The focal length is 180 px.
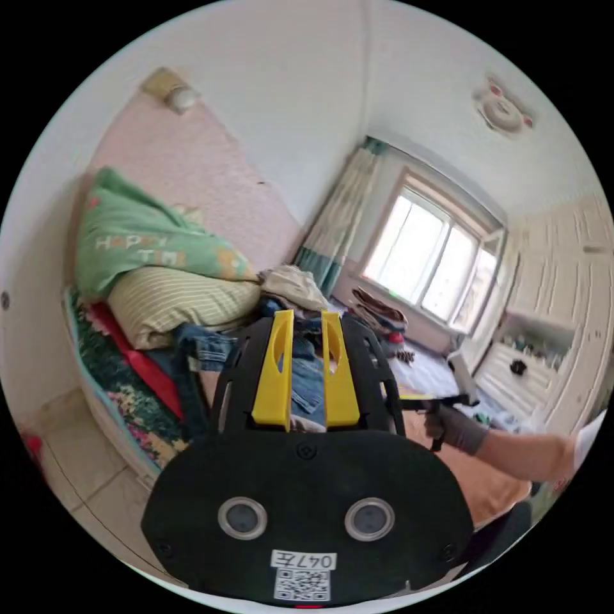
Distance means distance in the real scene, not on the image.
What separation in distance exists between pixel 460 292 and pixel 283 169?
387.9 centimetres

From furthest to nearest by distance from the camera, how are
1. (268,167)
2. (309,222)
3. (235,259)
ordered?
(309,222)
(268,167)
(235,259)

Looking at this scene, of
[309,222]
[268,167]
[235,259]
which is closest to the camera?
[235,259]

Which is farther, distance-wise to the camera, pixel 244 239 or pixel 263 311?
pixel 244 239

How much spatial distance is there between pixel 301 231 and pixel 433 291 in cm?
280.4

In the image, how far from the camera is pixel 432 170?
2.40 metres

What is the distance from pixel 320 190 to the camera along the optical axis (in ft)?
7.59

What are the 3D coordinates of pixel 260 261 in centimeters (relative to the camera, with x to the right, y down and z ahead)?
(-50.5, -53.9, 183.1)

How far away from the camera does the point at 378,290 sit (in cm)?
297.9

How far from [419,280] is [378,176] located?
2.18 m

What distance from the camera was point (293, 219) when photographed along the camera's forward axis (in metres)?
2.04

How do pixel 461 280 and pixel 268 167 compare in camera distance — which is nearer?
pixel 268 167

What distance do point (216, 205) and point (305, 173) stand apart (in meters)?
1.29

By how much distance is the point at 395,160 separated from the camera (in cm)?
251.8

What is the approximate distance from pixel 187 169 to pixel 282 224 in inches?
53.60

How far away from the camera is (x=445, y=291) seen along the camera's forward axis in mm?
3063

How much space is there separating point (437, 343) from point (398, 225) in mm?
2388

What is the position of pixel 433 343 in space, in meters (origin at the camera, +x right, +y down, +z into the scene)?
(2.339, 0.590, 2.876)

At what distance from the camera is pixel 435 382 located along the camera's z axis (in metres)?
1.36

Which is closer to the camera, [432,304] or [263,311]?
[263,311]

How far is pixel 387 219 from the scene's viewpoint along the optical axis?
111.34 inches

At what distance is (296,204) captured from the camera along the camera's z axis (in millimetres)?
1886

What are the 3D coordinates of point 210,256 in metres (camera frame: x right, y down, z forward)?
(-0.348, -0.197, 0.571)
